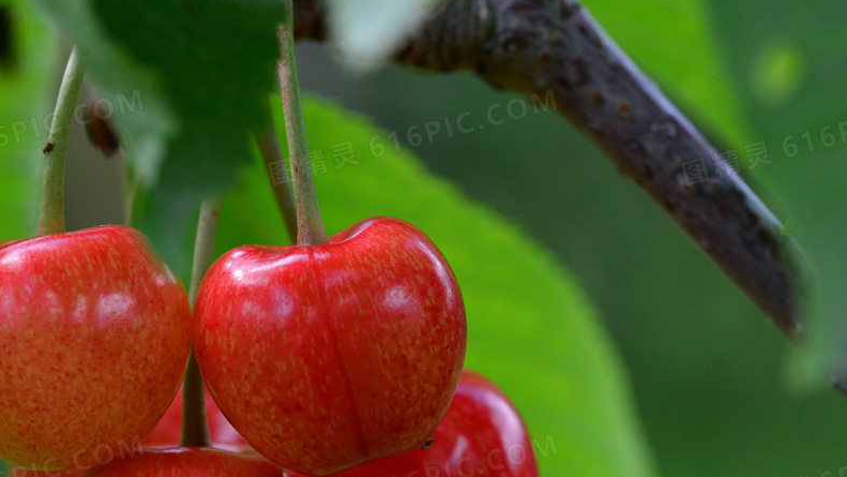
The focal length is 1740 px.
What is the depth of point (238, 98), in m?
0.105
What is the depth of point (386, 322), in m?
0.132
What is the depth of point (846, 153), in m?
0.092
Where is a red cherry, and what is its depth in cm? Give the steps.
Pixel: (333, 344)
Edges: (201, 369), (465, 321)
Apparent size = sqrt((465 - 201)^2 + (369 - 321)^2) = 268 px
Physical size ≈ 2.1 cm
Depth = focal length * physical size / apparent size = 1740 * 2.1 / 268 = 13.6 cm
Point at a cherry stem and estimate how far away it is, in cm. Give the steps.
Pixel: (194, 375)
Edges: (192, 445), (211, 198)
Apparent size = sqrt((211 - 192)^2 + (445 - 198)^2) = 248 px
Physical size ≈ 2.1 cm
Depth = focal length * physical size / apparent size = 1740 * 2.1 / 248 = 14.7 cm
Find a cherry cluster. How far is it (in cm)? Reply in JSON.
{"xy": [269, 452], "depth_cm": 13.5}
